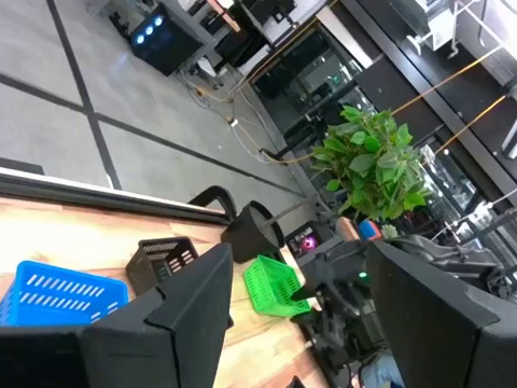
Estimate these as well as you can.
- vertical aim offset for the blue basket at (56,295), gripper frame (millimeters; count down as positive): 159
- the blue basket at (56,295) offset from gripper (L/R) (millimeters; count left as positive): 226
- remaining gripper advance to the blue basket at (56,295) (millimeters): 200
